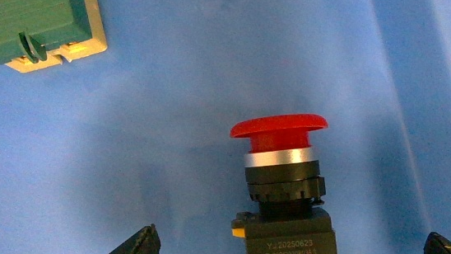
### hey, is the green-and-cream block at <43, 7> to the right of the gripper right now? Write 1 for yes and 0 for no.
0

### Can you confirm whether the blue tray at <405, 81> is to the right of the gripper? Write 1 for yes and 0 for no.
1

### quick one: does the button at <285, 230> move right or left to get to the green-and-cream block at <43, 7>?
Left

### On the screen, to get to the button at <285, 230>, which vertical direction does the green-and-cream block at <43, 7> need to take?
Down

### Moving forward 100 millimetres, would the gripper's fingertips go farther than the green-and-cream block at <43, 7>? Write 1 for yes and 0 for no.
1

